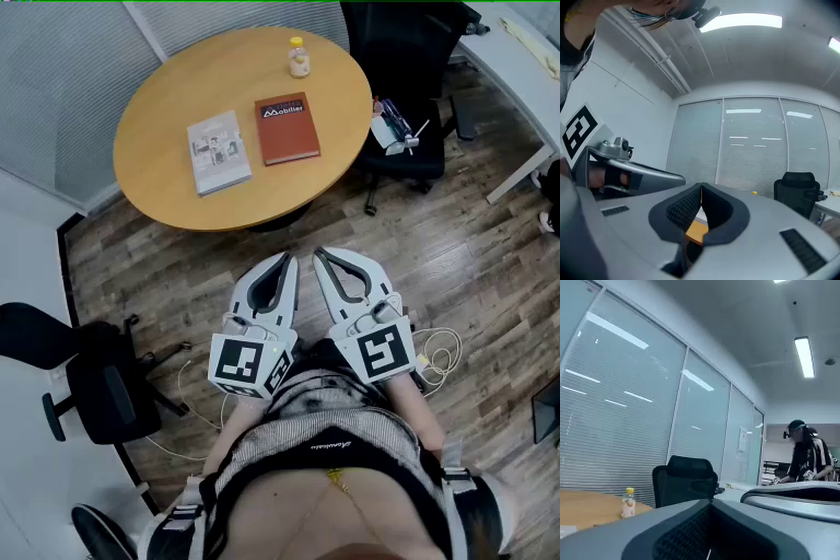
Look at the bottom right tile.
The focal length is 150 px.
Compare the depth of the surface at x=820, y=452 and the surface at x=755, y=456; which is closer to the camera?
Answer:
the surface at x=820, y=452
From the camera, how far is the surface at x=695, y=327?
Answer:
2.01m
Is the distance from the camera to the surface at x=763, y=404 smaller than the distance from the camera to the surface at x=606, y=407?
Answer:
no
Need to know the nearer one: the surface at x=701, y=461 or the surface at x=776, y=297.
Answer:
the surface at x=701, y=461
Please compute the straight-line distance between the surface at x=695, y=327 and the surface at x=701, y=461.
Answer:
1.85m
